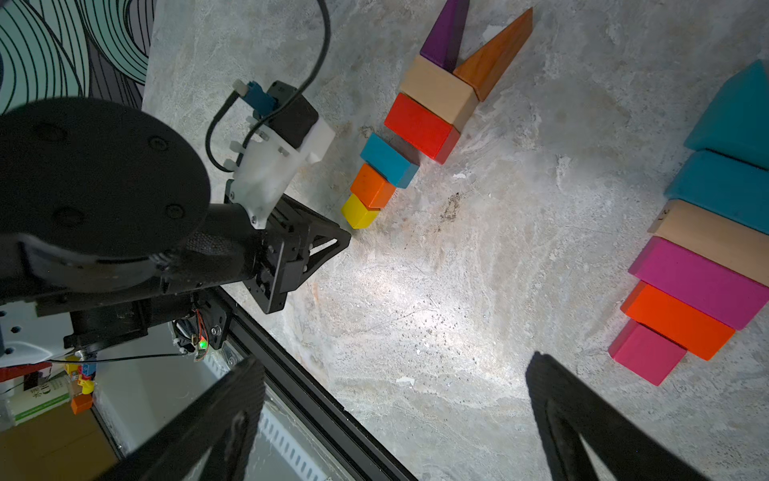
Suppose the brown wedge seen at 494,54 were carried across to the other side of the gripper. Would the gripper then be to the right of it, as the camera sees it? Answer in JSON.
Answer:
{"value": "yes"}
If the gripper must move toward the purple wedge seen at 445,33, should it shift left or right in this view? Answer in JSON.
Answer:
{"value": "right"}
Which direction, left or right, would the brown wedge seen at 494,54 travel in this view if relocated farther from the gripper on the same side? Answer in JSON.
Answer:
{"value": "right"}
